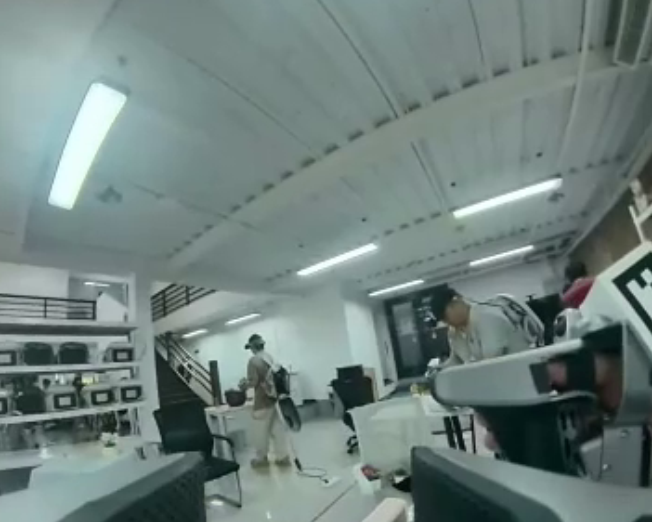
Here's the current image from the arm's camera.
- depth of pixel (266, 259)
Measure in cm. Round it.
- I'd estimate 427 cm.
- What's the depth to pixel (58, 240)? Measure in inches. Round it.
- I'd say 96 in.
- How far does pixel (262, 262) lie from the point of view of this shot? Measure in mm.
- The camera is 4362 mm from pixel (262, 262).
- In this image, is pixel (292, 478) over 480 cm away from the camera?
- No.
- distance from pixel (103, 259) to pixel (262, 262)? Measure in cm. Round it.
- My estimate is 226 cm.
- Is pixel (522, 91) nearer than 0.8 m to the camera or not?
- No.
